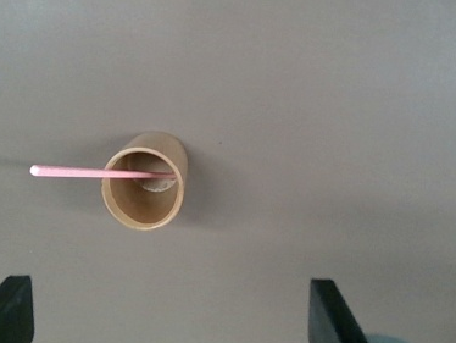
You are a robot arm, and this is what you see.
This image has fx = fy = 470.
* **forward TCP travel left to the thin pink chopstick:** 21.0cm.
